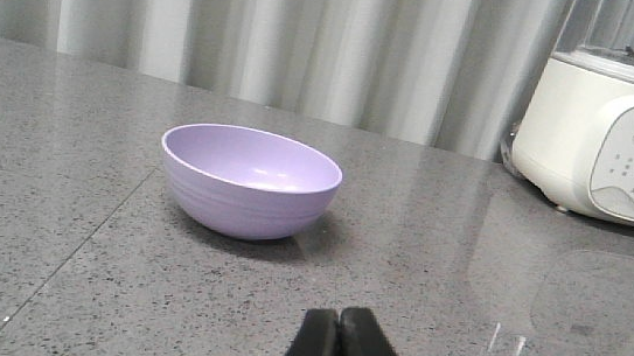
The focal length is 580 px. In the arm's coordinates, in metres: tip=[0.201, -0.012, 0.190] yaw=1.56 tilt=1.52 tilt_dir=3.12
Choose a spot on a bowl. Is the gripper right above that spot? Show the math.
Bowl: pixel (223, 158)
Where the gripper would land: below the picture
Error right in the picture ≈ -0.073 m
Error up in the picture ≈ 0.366 m
Picture right, in the arm's axes = (cos(yaw), sin(yaw)) = (cos(1.56), sin(1.56)) = (0.011, 1.000)
Picture up, in the arm's axes = (-sin(yaw), cos(yaw)) = (-1.000, 0.011)
Move = error right × picture right + error up × picture up = -0.073 × (0.011, 1.000) + 0.366 × (-1.000, 0.011) = (-0.367, -0.069) m
Target = tip + move = (0.201, -0.012) + (-0.367, -0.069) = (-0.166, -0.081) m
Length of the move = √((-0.367)² + (-0.069)²) = 0.373 m
Lined up (within 0.02 m)? 0.373 ≥ 0.02, so no
